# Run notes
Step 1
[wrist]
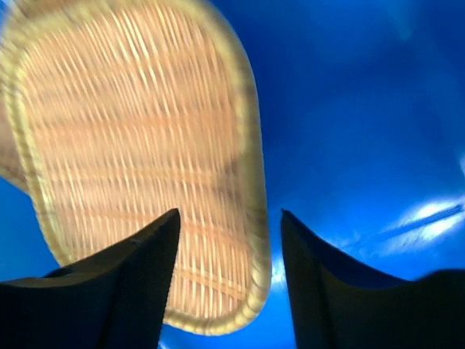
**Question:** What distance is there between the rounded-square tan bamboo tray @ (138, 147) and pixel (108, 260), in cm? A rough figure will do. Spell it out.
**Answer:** Twelve centimetres

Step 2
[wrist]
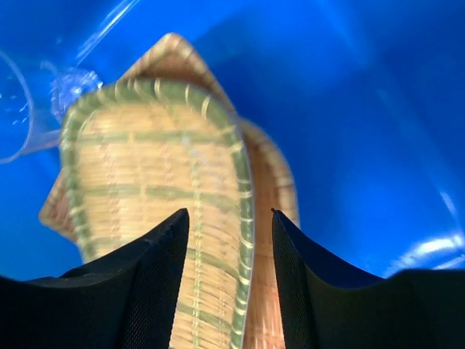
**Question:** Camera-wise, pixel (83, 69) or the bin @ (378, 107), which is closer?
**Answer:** The bin @ (378, 107)

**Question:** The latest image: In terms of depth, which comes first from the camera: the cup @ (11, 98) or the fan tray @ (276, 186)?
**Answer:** The fan tray

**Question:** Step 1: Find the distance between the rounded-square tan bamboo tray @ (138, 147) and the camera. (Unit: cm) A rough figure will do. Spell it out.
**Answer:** Twenty centimetres

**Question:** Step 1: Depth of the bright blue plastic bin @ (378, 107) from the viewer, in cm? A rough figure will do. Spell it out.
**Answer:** Nineteen centimetres

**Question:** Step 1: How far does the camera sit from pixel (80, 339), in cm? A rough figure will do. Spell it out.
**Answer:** Six centimetres

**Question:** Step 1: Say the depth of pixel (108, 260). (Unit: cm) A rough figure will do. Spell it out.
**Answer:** Nine centimetres

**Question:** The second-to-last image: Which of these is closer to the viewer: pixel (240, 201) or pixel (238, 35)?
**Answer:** Pixel (240, 201)

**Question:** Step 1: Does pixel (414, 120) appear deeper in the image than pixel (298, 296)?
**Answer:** Yep

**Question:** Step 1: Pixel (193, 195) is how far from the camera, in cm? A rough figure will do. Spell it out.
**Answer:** Nineteen centimetres

